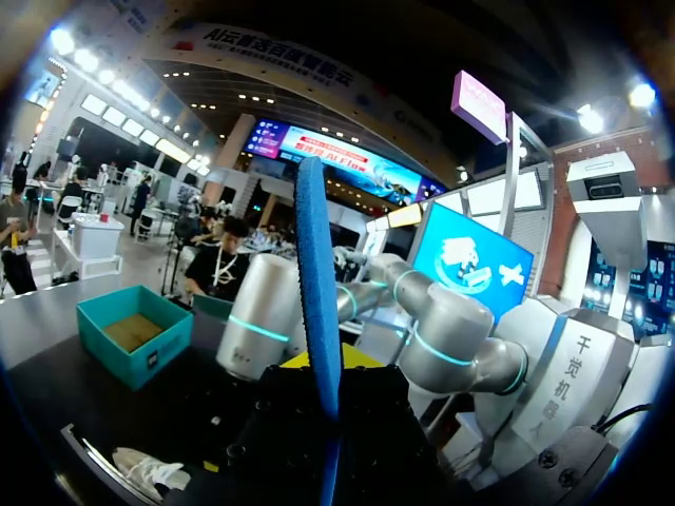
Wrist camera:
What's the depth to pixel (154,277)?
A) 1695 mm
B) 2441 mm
B) 2441 mm
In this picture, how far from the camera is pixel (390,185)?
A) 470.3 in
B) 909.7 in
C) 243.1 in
C) 243.1 in
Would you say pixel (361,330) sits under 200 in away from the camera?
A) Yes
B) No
A) Yes
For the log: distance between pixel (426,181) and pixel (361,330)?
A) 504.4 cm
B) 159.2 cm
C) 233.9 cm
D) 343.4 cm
A) 504.4 cm
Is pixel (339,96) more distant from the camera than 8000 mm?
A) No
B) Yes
A) No
